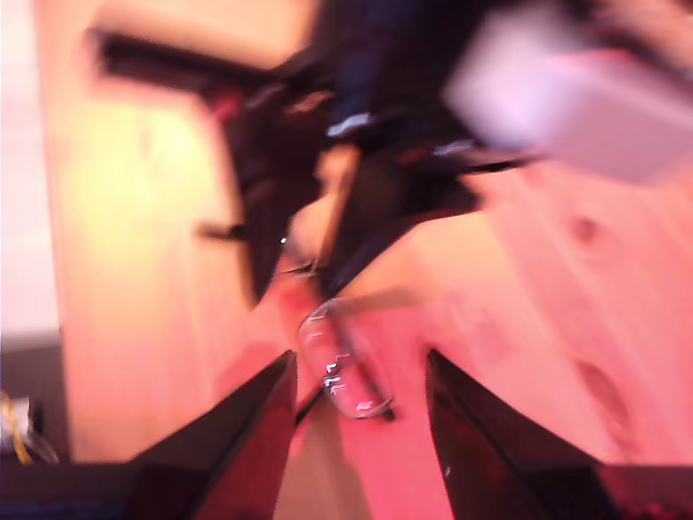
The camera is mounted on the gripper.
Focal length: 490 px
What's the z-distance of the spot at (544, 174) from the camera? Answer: 33.1 centimetres
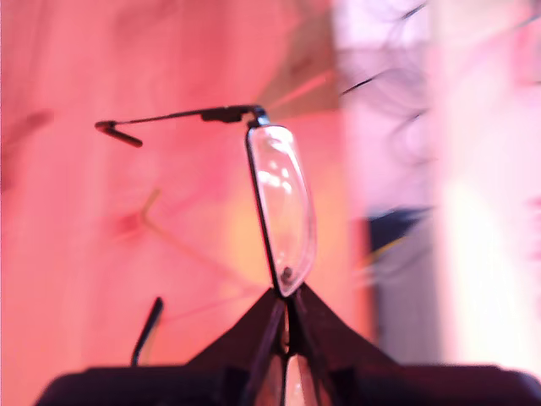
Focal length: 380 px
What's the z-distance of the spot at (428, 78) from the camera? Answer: 29.1 centimetres
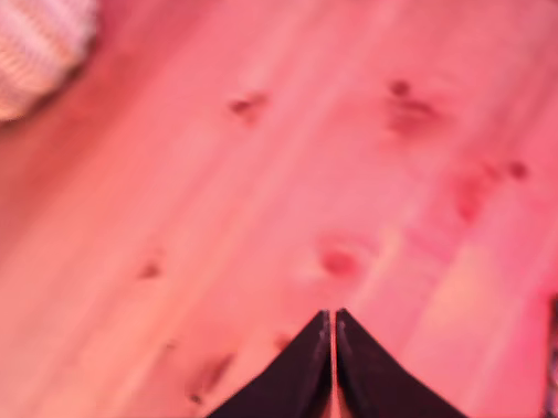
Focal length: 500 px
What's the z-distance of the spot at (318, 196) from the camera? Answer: 37.7 centimetres
